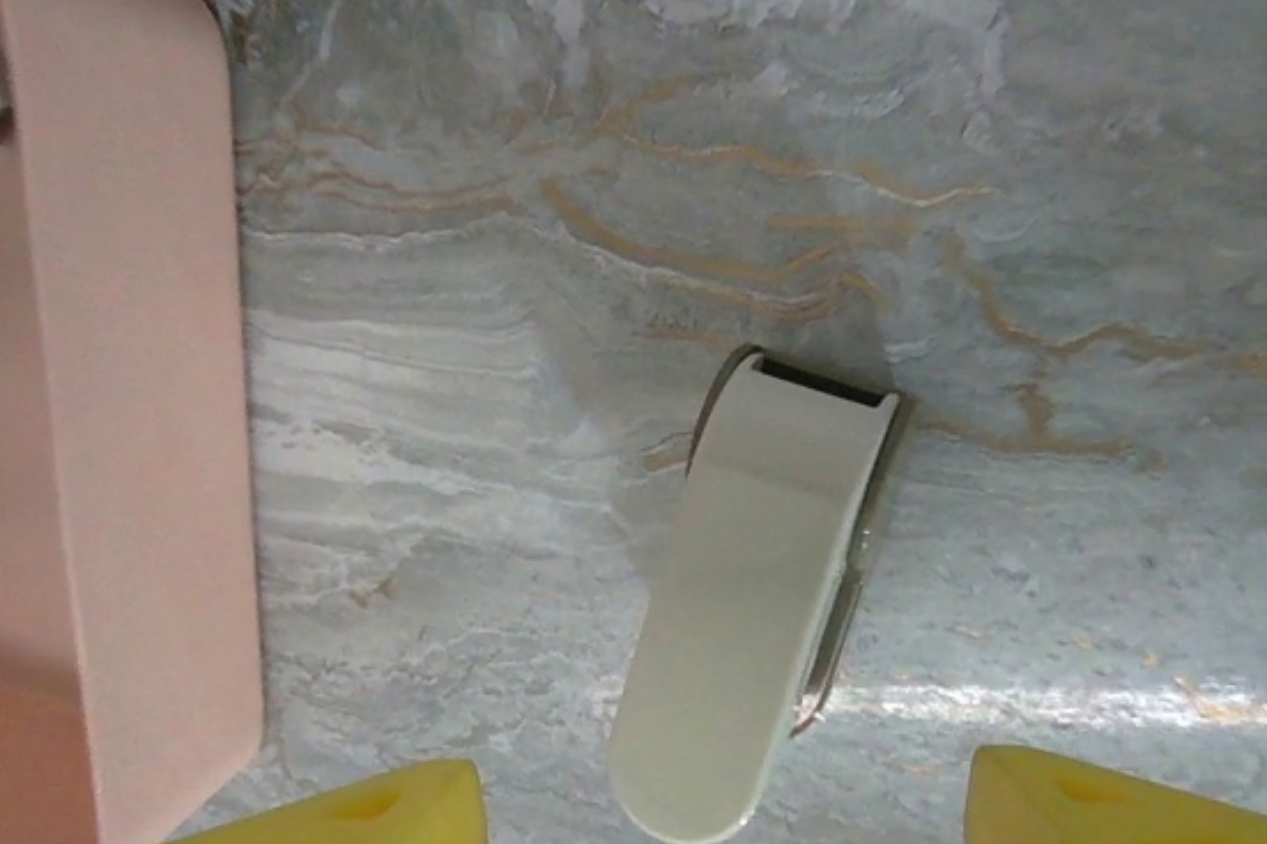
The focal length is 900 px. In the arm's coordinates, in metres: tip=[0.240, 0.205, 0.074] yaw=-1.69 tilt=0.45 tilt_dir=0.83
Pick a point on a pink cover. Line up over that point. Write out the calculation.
Pink cover: at (118, 594)
Going straight down, the gripper lands at: (788, 706)
Error right in the picture ≈ -0.118 m
Error up in the picture ≈ 0.003 m
Picture right, in the arm's axes = (cos(yaw), sin(yaw)) = (cos(-1.69), sin(-1.69)) = (-0.119, -0.993)
Picture up, in the arm's axes = (-sin(yaw), cos(yaw)) = (0.993, -0.119)
Move = error right × picture right + error up × picture up = -0.118 × (-0.119, -0.993) + 0.003 × (0.993, -0.119) = (0.017, 0.117) m
Goal = tip + move = (0.240, 0.205) + (0.017, 0.117) = (0.257, 0.322) m
Distance to move = √(0.017² + 0.117²) = 0.118 m
Lined up before the move (within 0.02 m)? 0.118 ≥ 0.02, so no
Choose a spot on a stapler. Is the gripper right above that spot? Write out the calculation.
Stapler: at (741, 645)
Going straight down, the gripper lands at: (788, 706)
Error right in the picture ≈ -0.007 m
Error up in the picture ≈ 0.007 m
Picture right, in the arm's axes = (cos(yaw), sin(yaw)) = (cos(-1.69), sin(-1.69)) = (-0.119, -0.993)
Picture up, in the arm's axes = (-sin(yaw), cos(yaw)) = (0.993, -0.119)
Move = error right × picture right + error up × picture up = -0.007 × (-0.119, -0.993) + 0.007 × (0.993, -0.119) = (0.008, 0.006) m
Goal = tip + move = (0.240, 0.205) + (0.008, 0.006) = (0.248, 0.211) m
Distance to move = √(0.008² + 0.006²) = 0.010 m
Lined up (within 0.02 m)? 0.010 < 0.02, so yes
